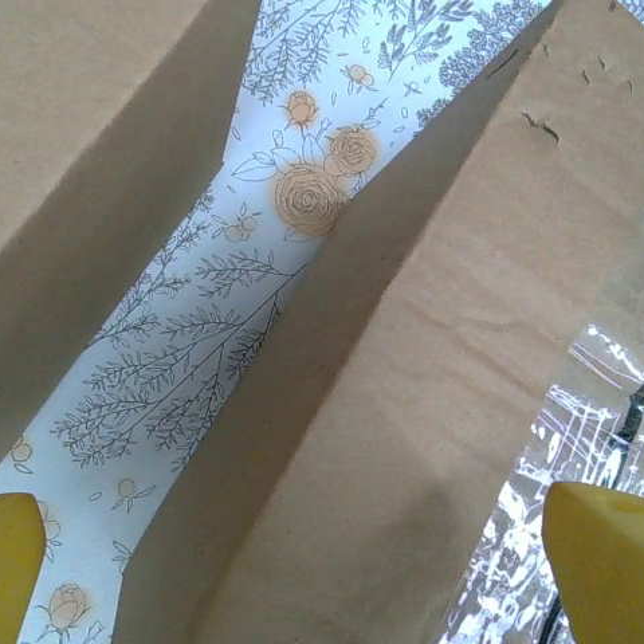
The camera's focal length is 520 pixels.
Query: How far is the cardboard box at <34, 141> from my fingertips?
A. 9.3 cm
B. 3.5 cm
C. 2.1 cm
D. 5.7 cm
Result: A
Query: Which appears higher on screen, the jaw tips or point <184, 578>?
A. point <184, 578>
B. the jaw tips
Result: B
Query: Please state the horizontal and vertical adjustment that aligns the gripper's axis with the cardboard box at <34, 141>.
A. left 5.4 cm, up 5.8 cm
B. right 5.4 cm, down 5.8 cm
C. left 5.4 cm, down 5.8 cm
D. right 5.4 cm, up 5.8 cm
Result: A
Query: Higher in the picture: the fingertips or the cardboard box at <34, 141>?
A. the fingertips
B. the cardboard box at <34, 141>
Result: B
